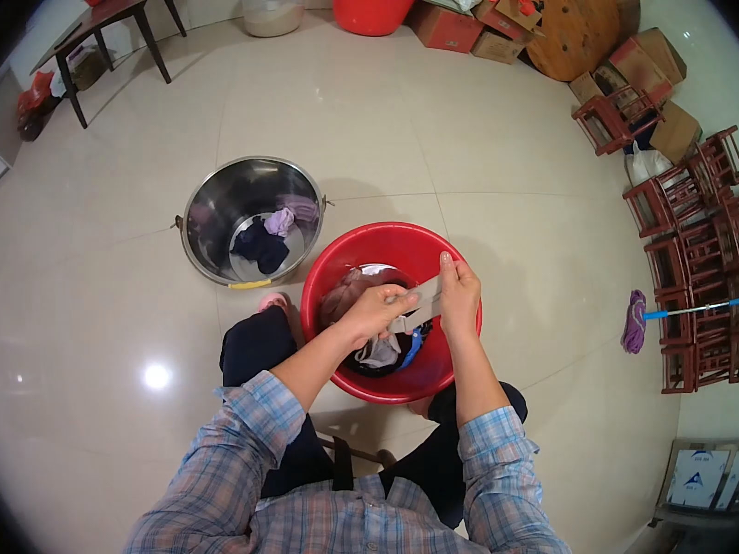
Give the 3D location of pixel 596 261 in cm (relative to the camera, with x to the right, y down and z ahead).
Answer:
(129.6, -9.4, 124.6)

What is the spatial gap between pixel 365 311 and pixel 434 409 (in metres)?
0.508

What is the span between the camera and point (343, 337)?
37.6 cm

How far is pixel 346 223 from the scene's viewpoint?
0.958 metres

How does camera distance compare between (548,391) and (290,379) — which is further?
(548,391)

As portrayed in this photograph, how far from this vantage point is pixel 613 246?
1.317 m

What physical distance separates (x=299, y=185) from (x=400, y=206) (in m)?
0.458

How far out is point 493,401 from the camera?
1.106 feet

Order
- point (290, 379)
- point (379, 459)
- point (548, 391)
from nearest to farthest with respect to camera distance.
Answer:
point (290, 379), point (379, 459), point (548, 391)

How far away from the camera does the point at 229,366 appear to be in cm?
36.3

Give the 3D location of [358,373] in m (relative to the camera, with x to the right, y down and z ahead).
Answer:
(-0.027, 0.230, 0.653)

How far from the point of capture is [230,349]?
0.369 meters

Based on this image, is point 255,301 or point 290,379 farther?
point 255,301

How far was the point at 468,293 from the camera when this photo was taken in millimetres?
383

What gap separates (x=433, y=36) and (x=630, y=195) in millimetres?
1834

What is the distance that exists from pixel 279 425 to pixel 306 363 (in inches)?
3.52

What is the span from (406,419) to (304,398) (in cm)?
57.7

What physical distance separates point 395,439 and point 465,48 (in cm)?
215.3

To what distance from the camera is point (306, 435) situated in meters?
0.416

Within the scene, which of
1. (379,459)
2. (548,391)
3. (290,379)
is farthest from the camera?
(548,391)

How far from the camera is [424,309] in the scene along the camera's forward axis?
1.362 ft

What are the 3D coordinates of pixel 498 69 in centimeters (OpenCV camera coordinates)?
(90.7, -148.5, 146.8)
